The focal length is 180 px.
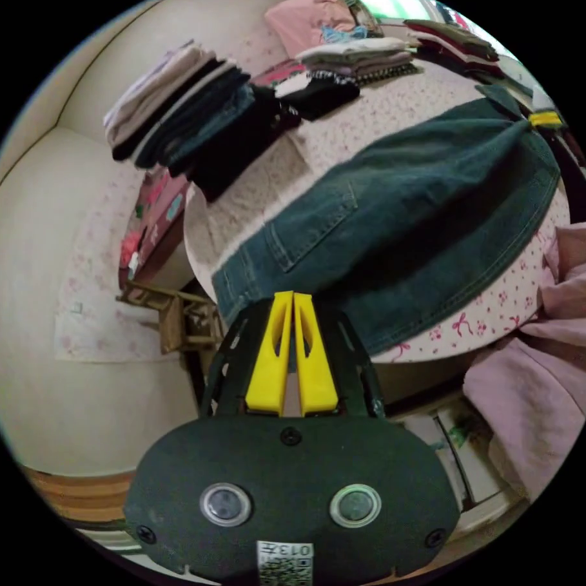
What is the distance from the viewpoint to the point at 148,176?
5.925ft

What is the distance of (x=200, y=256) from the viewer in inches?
18.22

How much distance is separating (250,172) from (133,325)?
1587 mm

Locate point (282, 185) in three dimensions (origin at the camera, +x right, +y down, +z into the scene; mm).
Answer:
(-25, -243, 370)

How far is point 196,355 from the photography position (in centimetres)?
158.4

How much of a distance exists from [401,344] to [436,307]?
0.067 m

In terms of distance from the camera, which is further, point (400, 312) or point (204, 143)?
point (204, 143)

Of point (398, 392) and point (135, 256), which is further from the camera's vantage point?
point (135, 256)

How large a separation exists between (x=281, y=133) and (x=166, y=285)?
156.4 centimetres

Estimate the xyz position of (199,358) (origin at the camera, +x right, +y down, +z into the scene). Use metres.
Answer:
(-0.930, 0.643, 1.596)

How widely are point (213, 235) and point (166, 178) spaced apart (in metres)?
1.690

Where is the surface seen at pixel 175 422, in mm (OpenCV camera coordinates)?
(-998, 1087, 1095)

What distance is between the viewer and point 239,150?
0.402m

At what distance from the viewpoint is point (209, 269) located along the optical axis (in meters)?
0.429

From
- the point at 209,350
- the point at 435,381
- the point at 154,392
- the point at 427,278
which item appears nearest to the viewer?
the point at 427,278

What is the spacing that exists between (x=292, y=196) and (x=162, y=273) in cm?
139.1

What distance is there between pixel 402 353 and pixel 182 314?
1.355m

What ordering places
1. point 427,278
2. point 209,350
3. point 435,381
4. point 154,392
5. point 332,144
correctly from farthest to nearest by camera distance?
1. point 209,350
2. point 154,392
3. point 435,381
4. point 332,144
5. point 427,278

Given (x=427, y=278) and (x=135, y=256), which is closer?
(x=427, y=278)

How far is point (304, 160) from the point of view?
0.355m

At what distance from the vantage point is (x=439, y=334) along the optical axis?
0.185 meters

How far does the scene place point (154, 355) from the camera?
1.237 metres

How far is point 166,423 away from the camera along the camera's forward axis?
103.1 centimetres
